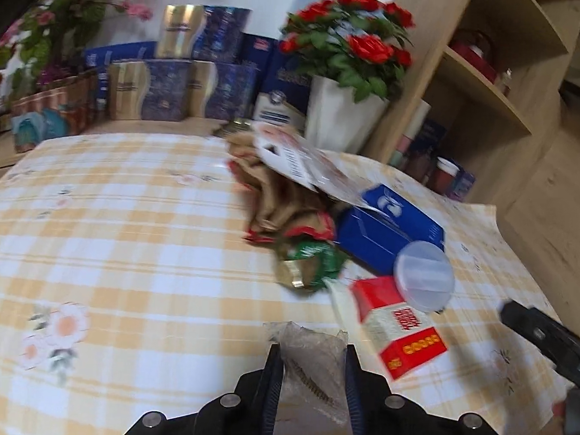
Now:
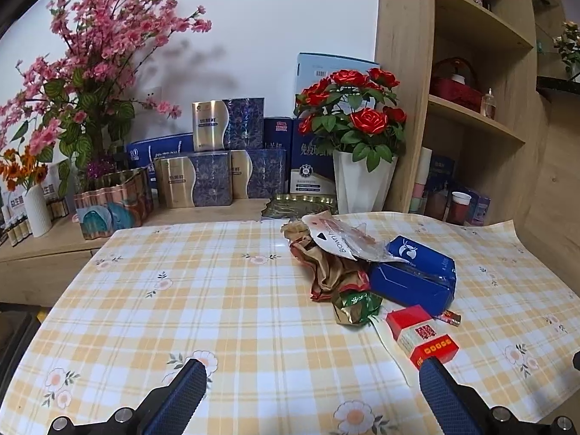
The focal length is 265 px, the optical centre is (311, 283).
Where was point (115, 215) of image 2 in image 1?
[49, 123]
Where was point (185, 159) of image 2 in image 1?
[140, 65]
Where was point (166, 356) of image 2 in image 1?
[30, 308]
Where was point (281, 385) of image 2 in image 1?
[172, 378]
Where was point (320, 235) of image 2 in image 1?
[271, 148]
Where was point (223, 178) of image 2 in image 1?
[178, 89]
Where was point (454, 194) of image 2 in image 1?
[441, 161]
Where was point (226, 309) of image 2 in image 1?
[121, 242]
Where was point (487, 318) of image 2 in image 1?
[471, 309]
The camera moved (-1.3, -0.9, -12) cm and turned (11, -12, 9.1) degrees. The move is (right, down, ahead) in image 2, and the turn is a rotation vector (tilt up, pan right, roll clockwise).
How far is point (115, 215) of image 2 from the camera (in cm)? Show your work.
Same point in image 1: (49, 123)
Lens distortion: too large to triangulate
Depth ≈ 54.7 cm
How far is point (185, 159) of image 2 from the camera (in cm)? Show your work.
Same point in image 1: (140, 65)
Lens distortion: too large to triangulate
Depth ≈ 64.9 cm
